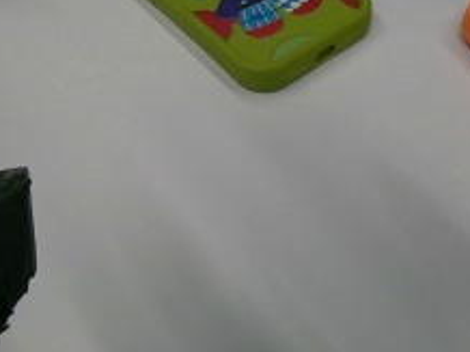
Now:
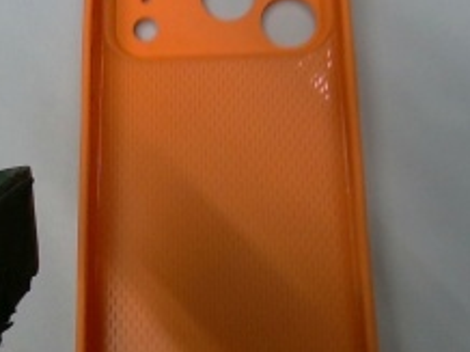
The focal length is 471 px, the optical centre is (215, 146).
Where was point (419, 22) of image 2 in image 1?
out of view
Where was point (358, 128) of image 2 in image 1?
out of view
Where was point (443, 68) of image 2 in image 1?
out of view
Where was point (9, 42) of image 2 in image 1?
[424, 71]
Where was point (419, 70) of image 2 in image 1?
out of view
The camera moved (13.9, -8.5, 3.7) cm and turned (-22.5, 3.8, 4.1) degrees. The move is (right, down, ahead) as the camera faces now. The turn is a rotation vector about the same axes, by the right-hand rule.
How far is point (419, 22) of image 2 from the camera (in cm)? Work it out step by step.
Match in image 1: out of view, so can't triangulate
Depth ≈ 13.8 cm
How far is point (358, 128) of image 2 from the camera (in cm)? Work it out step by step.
Match in image 1: out of view, so can't triangulate
Depth ≈ 12.9 cm
